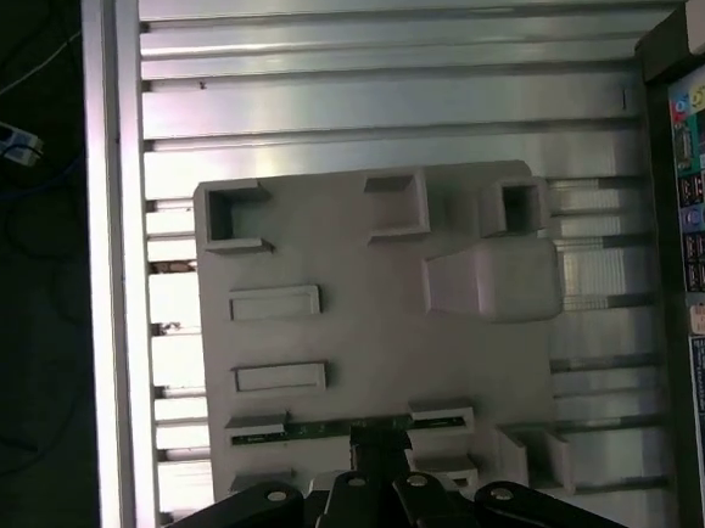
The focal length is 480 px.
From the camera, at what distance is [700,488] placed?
29.8 cm

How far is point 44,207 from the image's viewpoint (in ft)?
3.63

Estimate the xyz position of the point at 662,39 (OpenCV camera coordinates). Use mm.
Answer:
(185, -134, 286)

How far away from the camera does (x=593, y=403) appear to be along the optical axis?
0.31 metres

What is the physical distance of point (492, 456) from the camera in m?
0.30

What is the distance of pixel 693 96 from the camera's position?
28.4 centimetres

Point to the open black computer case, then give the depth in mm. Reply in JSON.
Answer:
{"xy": [703, 330], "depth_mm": 288}

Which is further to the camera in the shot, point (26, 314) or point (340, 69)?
point (26, 314)

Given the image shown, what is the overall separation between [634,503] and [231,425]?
0.26 m

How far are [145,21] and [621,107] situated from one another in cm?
32.2

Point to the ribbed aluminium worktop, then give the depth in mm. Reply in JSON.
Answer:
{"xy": [362, 99], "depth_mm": 317}

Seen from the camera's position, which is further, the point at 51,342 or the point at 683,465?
the point at 51,342

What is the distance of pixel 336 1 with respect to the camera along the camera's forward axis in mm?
319

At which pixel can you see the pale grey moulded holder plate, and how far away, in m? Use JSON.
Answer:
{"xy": [362, 330], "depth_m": 0.302}

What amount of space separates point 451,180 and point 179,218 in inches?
6.92

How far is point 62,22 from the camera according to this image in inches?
44.66

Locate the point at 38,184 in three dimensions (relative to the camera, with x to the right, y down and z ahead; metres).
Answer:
(-0.734, -0.186, 1.108)

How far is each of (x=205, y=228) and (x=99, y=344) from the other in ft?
0.37

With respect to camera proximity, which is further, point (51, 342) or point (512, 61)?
point (51, 342)

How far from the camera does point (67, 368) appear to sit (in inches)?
43.03
